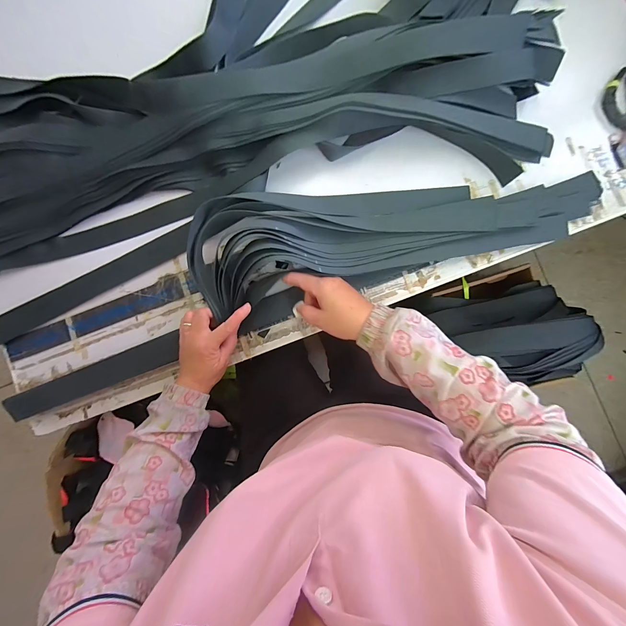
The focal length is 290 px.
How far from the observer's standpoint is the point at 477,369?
12.62 inches

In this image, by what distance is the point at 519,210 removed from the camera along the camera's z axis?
45.1 centimetres

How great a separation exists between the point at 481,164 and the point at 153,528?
0.686 m

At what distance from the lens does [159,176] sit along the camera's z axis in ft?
1.555

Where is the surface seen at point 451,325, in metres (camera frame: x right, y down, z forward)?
(0.443, 0.039, 0.931)

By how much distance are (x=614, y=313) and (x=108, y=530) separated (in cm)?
163.6

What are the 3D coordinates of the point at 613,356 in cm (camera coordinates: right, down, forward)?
(116.1, 16.9, 112.6)

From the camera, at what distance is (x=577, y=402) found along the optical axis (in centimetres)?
114.1

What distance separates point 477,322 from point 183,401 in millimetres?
863

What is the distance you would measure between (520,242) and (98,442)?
3.357 feet

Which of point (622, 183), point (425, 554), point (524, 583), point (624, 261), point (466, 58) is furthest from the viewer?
point (624, 261)

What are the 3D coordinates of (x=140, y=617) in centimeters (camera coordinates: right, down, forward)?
(-13.2, 23.3, 22.4)

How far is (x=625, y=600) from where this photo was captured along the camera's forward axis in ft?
0.475

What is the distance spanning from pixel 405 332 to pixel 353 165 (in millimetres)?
314

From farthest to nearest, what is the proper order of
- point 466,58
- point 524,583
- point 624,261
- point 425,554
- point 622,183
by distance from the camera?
point 624,261 > point 622,183 > point 466,58 > point 425,554 > point 524,583

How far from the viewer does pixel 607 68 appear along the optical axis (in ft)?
1.504

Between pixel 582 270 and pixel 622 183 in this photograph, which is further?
pixel 582 270

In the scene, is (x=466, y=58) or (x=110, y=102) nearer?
(x=466, y=58)

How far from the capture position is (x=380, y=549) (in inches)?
7.93

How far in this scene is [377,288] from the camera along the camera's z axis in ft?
1.557

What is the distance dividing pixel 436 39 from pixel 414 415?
53.8cm

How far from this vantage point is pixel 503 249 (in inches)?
18.18

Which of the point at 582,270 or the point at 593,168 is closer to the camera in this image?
the point at 593,168
